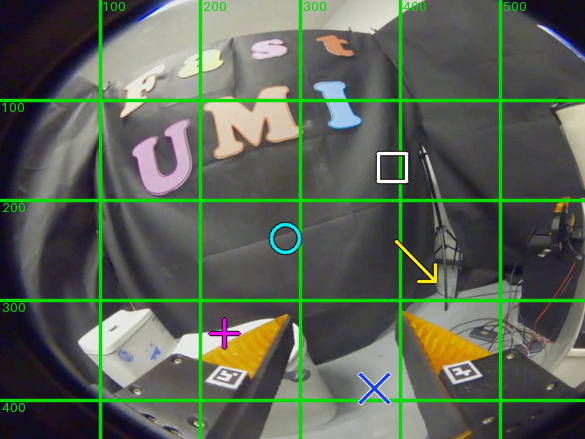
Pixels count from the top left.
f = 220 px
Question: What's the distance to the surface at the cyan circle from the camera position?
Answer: 90.6cm

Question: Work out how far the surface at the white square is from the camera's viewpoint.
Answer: 89.9cm

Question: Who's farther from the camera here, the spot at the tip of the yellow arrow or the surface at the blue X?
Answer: The spot at the tip of the yellow arrow

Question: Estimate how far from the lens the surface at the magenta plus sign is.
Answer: 63.8cm

